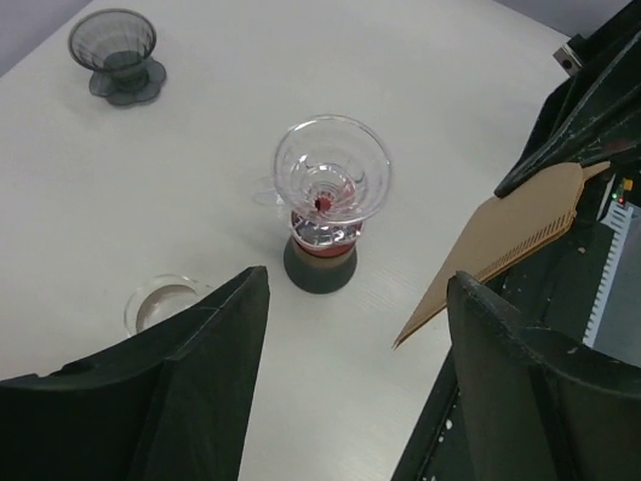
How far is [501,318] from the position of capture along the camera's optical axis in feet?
0.328

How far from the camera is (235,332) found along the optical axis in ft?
0.375

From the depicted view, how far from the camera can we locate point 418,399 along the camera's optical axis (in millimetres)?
540

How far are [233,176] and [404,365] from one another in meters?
0.324

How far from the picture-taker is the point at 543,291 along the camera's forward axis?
59.2cm

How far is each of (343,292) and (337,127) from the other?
23.1 centimetres

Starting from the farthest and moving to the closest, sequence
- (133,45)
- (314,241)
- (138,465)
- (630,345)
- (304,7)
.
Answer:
(304,7) → (133,45) → (630,345) → (314,241) → (138,465)

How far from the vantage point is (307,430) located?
523 mm

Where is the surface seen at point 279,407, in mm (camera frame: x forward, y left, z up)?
(530, 45, -183)

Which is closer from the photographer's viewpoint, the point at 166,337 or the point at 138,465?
the point at 138,465

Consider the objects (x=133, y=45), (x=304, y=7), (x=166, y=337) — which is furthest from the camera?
(x=304, y=7)

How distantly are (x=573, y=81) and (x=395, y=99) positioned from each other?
18.42 inches

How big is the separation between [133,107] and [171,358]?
0.660m

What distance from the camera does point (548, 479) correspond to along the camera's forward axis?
69mm

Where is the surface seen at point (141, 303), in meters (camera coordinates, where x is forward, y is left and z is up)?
(0.452, 0.166, -0.058)

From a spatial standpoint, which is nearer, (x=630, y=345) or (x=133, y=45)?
(x=630, y=345)

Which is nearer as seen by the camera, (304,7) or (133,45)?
(133,45)

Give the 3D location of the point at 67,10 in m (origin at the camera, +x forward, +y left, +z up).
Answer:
(0.713, 0.377, 0.344)

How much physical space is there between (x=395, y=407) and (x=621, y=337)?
30.5 centimetres

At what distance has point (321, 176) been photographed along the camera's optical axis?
0.456 meters

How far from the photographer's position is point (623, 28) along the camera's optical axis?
21.9 centimetres

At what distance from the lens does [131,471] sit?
6.9cm

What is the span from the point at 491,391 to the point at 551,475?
0.101 ft
